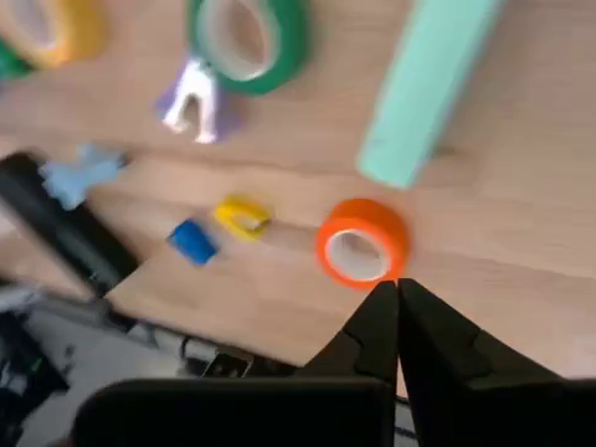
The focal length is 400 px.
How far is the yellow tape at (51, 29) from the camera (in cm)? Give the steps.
Real size ≈ 6.9 cm
Edges: (0, 34), (106, 34)
Size in pixels = 106 - 0 = 106 px
Distance = focal length * real size / size in pixels = 400 * 6.9 / 106 = 26.0 cm
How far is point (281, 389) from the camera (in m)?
0.035
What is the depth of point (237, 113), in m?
0.267
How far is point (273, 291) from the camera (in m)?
0.371
